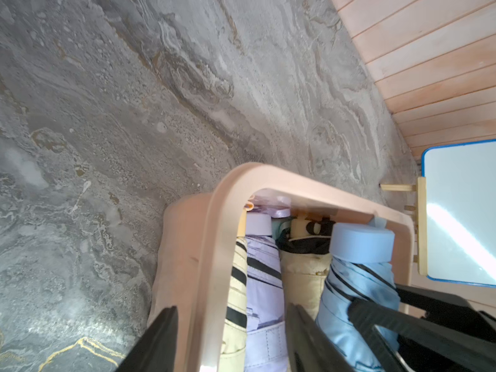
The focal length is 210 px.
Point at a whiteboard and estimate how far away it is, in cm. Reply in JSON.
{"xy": [482, 177], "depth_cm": 43.7}
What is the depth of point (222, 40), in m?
0.261
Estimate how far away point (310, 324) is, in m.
0.078
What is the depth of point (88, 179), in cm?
18.5
